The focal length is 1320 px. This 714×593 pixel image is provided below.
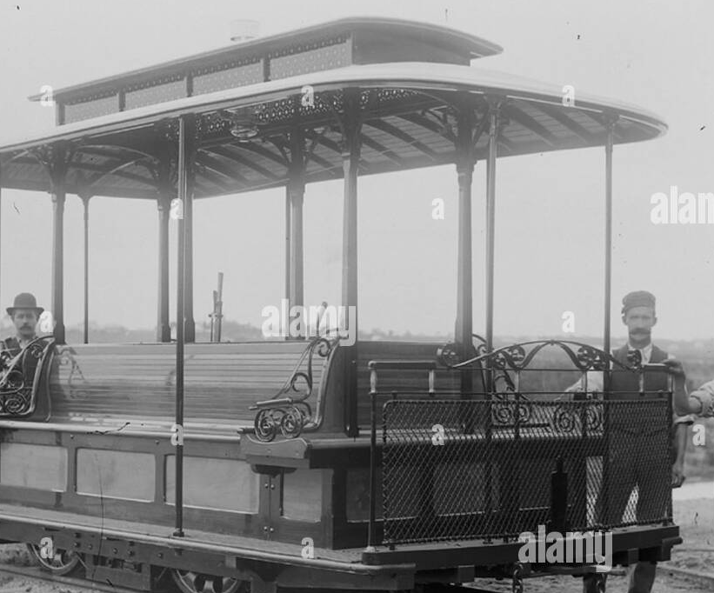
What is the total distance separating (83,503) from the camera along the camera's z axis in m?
9.57

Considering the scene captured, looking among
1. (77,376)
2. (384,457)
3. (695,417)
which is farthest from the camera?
(77,376)

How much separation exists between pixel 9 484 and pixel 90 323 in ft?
5.94

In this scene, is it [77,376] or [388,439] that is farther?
[77,376]

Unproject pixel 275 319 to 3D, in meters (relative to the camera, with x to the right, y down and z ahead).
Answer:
(-0.63, 0.18, 10.21)

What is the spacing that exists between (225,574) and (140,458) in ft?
4.72

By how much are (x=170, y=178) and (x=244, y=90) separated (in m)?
2.89

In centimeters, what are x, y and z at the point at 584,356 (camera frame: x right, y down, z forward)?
(144, 38, 836)

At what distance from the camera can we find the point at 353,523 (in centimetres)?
762

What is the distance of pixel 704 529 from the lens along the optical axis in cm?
1387

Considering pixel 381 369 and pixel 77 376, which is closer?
pixel 381 369

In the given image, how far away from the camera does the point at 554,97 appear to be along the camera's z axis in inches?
310

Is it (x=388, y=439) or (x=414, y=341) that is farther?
(x=414, y=341)

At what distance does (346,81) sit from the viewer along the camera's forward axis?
7172mm

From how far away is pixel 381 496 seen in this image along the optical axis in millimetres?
7423

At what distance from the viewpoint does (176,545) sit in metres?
8.14

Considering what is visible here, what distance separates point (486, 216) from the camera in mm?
8416

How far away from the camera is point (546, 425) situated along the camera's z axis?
312 inches

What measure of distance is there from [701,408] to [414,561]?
7.54 feet

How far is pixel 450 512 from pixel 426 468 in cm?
33

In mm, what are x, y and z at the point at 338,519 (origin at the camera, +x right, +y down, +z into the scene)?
(-104, 1286, 7551)

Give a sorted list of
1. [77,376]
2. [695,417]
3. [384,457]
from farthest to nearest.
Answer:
[77,376], [695,417], [384,457]

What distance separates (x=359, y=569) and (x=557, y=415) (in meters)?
1.70
